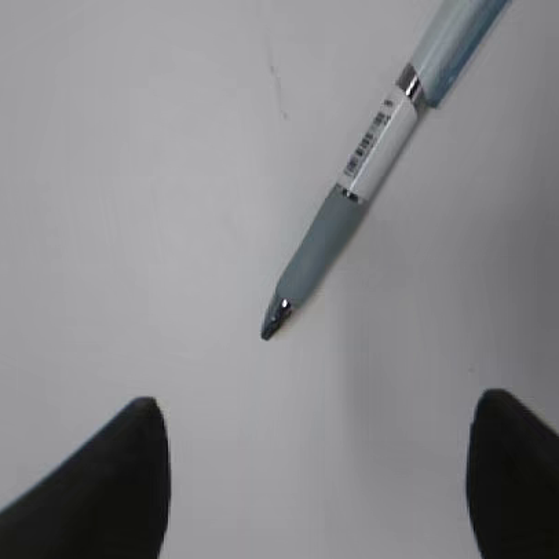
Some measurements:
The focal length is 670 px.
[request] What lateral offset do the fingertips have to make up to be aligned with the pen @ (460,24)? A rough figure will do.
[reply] 4 centimeters right.
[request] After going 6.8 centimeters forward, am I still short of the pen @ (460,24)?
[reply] Yes.
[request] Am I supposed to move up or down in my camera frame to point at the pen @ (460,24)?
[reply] Up.
